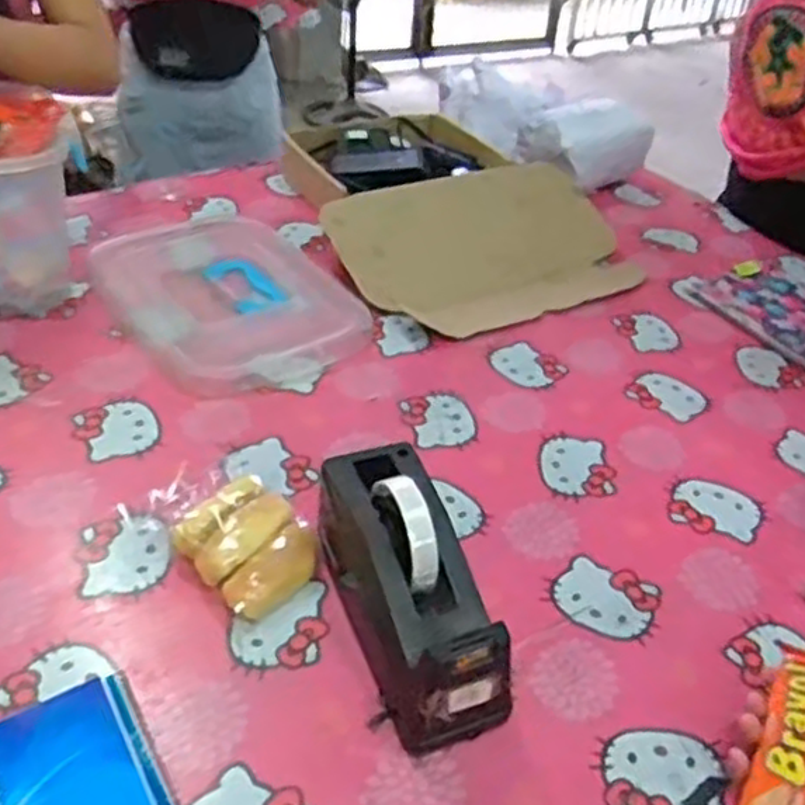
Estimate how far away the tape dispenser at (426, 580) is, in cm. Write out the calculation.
Edge pixels: (368, 449), (464, 740)
Actual size ≈ 22.2 cm
Size in pixels = √((464 − 368)² + (740 − 449)²) = 306 px
Focal length ≈ 870 px
Depth = focal length × actual size / size in pixels = 870 × 22.2 / 306 = 63.1 cm
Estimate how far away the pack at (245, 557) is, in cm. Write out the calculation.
Edge pixels: (207, 497), (290, 598)
Actual size ≈ 10.3 cm
Size in pixels = √((290 − 207)² + (598 − 497)²) = 131 px
Depth = focal length × actual size / size in pixels = 870 × 10.3 / 131 = 68.4 cm
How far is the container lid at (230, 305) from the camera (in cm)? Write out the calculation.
Edge pixels: (119, 327), (352, 292)
Actual size ≈ 27.2 cm
Size in pixels = √((352 − 119)² + (327 − 292)²) = 236 px
Depth = focal length × actual size / size in pixels = 870 × 27.2 / 236 = 100.3 cm
